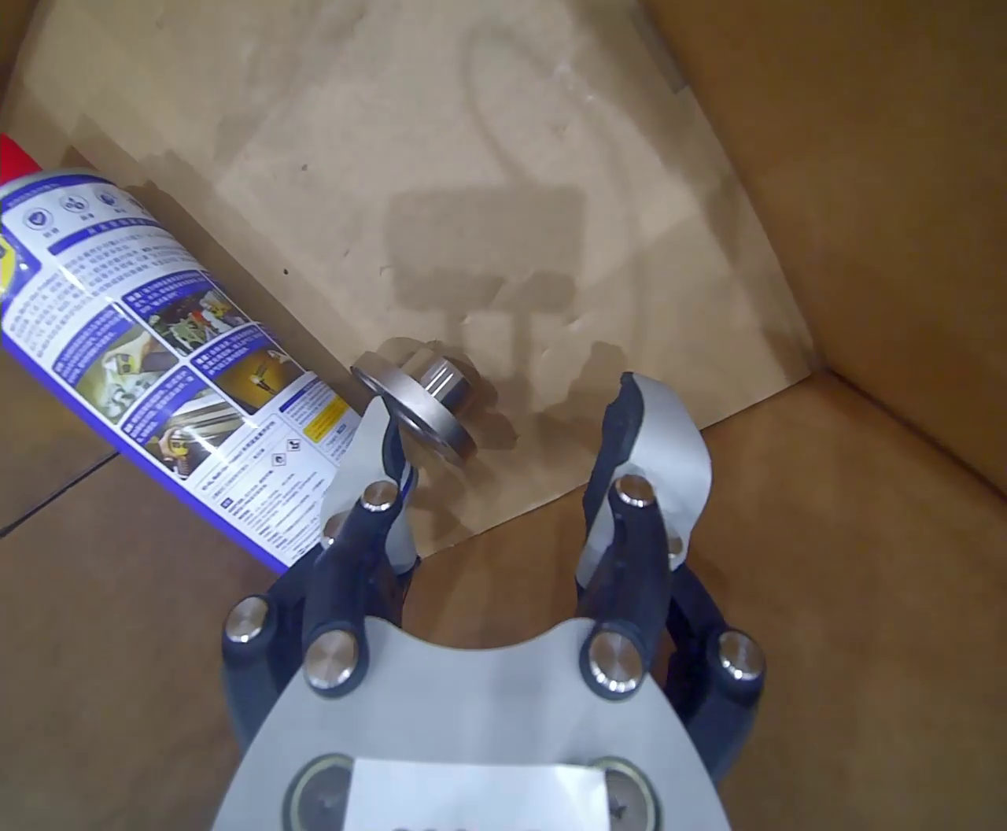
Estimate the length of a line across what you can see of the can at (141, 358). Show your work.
True span ~ 5.8 cm
Edge pixels: (85, 419), (215, 280)
Span in pixels = sqrt((215 - 85)**2 + (419 - 280)**2) = 190 px
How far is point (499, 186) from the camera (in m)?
0.121
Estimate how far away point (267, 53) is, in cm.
11.0
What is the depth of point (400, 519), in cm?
8.8
